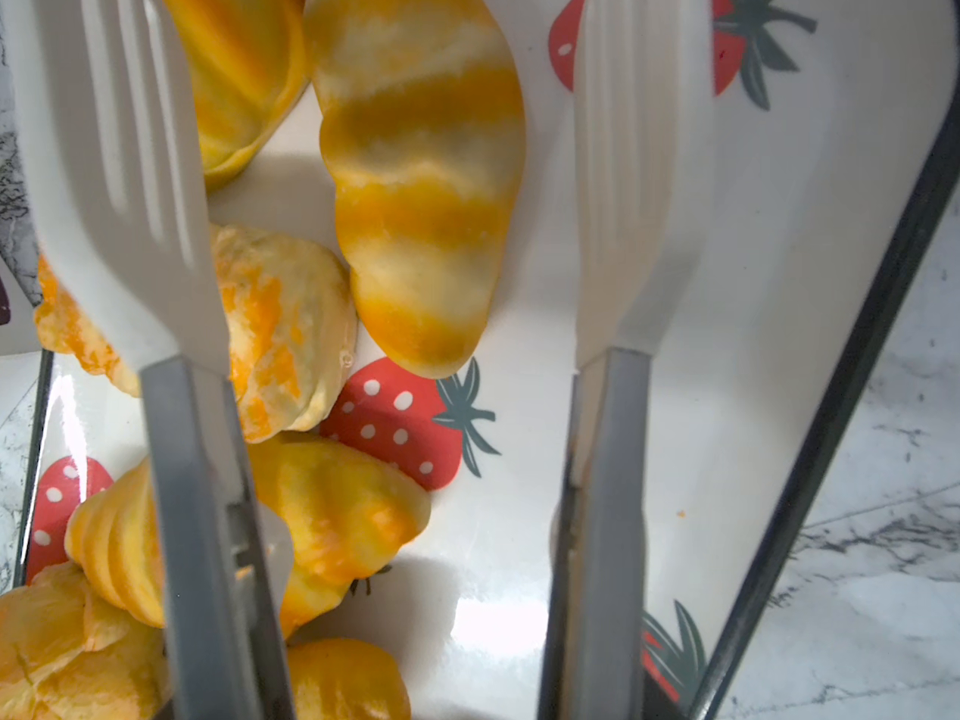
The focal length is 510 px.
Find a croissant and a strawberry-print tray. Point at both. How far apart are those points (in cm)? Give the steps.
Croissant: at (419, 91), depth ≈ 12.9 cm
Strawberry-print tray: at (852, 76), depth ≈ 12.5 cm
Difference in the image plane ≈ 10.7 cm
Depth difference = 12.9 − 12.5 = 0.4 cm
Total distance = √(difference in the image plane² + depth difference²) = √(10.7² + 0.4²) = 10.7 cm
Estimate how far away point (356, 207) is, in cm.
14.1
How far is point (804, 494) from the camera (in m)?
0.129
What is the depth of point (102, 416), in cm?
21.9
